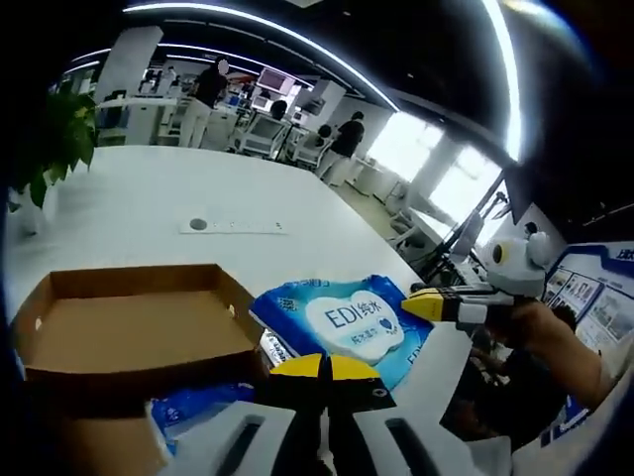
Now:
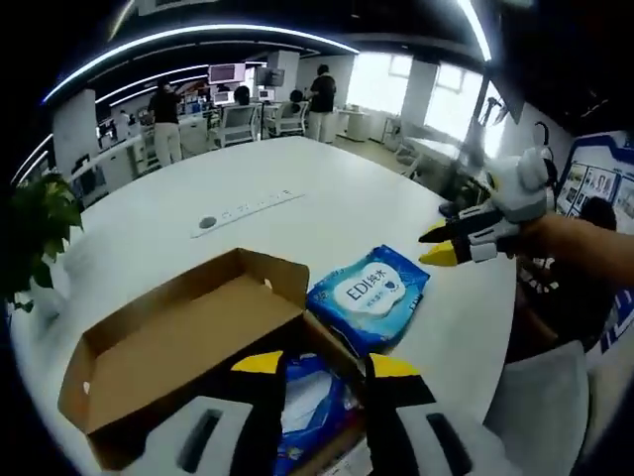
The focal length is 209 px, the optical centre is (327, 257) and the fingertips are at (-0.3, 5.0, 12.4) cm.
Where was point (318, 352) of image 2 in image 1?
[255, 386]
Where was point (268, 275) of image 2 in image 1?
[234, 302]
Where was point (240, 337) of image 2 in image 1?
[189, 350]
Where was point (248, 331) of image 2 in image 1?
[198, 348]
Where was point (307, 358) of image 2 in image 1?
[245, 387]
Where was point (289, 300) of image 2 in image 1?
[245, 335]
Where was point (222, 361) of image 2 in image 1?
[164, 366]
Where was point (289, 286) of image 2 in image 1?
[249, 322]
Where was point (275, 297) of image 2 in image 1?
[234, 325]
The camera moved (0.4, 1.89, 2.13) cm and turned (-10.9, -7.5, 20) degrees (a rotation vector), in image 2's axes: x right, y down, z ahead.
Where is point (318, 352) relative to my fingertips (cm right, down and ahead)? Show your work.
Same point in image 1: (255, 386)
Lens distortion: too large to triangulate
Depth by eye ≈ 17.8 cm
Right of the camera ≈ -0.8 cm
Down from the camera ≈ 8.7 cm
From the fingertips = (right, down, depth) - fingertips = (-0.8, 8.7, 17.8) - (-0.3, 5.0, 12.4) = (-0.5, 3.7, 5.4) cm
Is that point where the fingertips would close? no
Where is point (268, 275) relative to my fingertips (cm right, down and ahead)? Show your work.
Same point in image 1: (234, 302)
Lens distortion: too large to triangulate
Depth by eye ≈ 22.7 cm
Right of the camera = (x - centre x) · depth / focal length = (268 - 327) · 22.7 / 209 = -6.4 cm
Down from the camera = (y - centre y) · depth / focal length = (275 - 257) · 22.7 / 209 = 2.0 cm
From the fingertips = (right, down, depth) - fingertips = (-6.4, 2.0, 22.7) - (-0.3, 5.0, 12.4) = (-6.1, -3.0, 10.3) cm
Is that point where the fingertips would close? no
